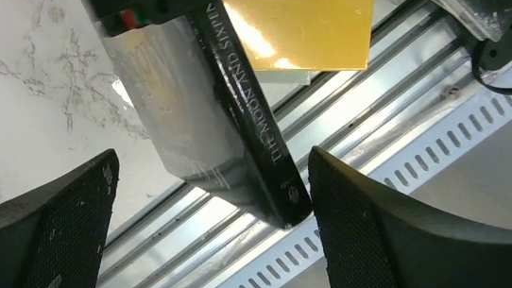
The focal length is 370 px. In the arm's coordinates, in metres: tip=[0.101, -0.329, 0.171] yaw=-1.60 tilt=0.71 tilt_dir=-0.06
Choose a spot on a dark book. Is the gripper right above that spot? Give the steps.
Dark book: at (202, 59)
Where the gripper would land: (208, 101)
Error right in the image ≈ -0.002 m
Error up in the image ≈ 0.039 m
Image right, in the arm's axes = (cos(yaw), sin(yaw)) = (cos(-1.60), sin(-1.60)) = (-0.029, -1.000)
Image up, in the arm's axes = (-sin(yaw), cos(yaw)) = (1.000, -0.029)
Move = error right × image right + error up × image up = -0.002 × (-0.029, -1.000) + 0.039 × (1.000, -0.029) = (0.039, 0.001) m
Target = tip + move = (0.101, -0.329) + (0.039, 0.001) = (0.140, -0.328) m
Distance to move = √(0.039² + 0.001²) = 0.039 m
Lined up (within 0.02 m)? 0.039 ≥ 0.02, so no
